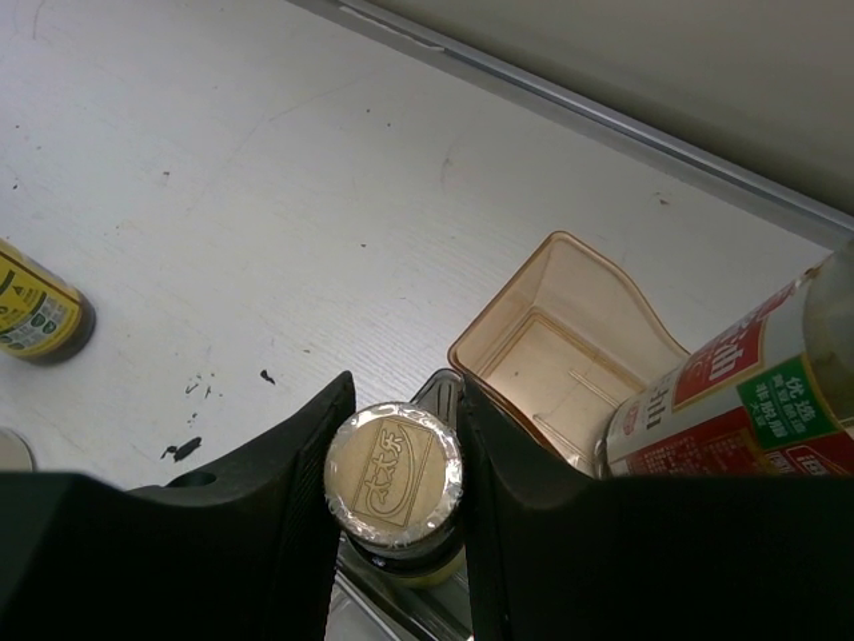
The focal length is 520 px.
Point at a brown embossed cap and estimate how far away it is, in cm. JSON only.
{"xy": [392, 474], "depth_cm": 10.1}
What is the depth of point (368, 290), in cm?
29.0
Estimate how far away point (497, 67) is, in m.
0.37
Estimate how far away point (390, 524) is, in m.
0.10
